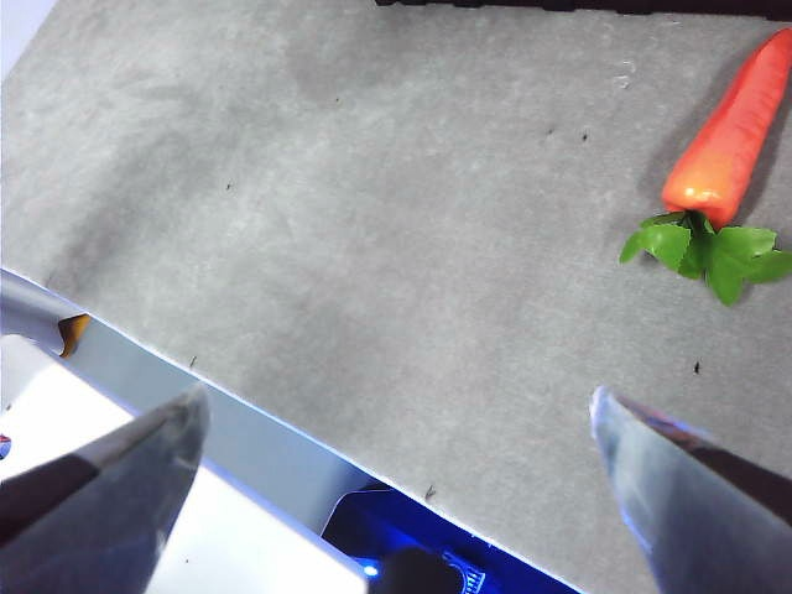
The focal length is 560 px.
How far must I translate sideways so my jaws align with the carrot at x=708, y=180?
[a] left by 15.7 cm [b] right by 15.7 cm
[b]
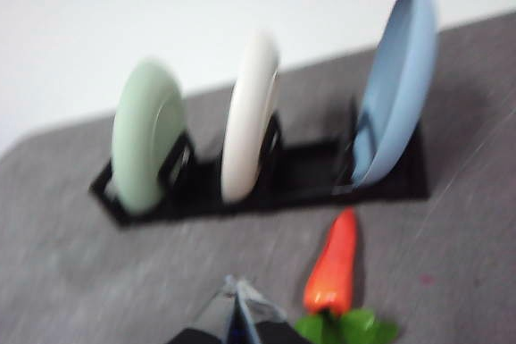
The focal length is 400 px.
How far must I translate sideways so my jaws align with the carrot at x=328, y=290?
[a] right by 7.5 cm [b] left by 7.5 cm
[a]
